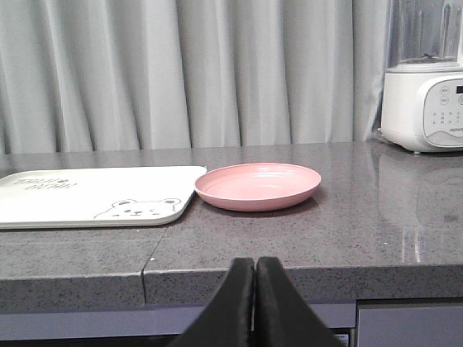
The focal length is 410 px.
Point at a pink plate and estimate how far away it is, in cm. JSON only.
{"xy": [260, 186], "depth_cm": 67.8}
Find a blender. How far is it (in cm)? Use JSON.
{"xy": [441, 90], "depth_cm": 78.9}
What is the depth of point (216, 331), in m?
0.078
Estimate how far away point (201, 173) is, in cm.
76.1
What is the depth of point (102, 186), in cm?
72.2
